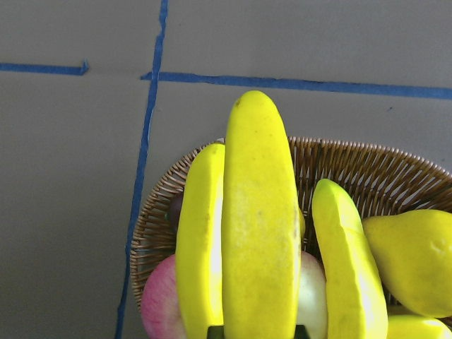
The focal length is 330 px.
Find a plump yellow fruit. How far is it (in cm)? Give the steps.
Pixel: (355, 296)
Endpoints: (323, 262), (372, 256)
Span in the image = √((372 - 323)² + (262 - 256)²) = 49 px
Actual span ≈ 3.6 cm
Distance from the camera = focal length · actual span / span in the image = 330 · 3.6 / 49 = 24.2 cm
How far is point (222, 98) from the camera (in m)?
0.343
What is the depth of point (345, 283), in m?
0.230
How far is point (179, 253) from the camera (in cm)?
19.4
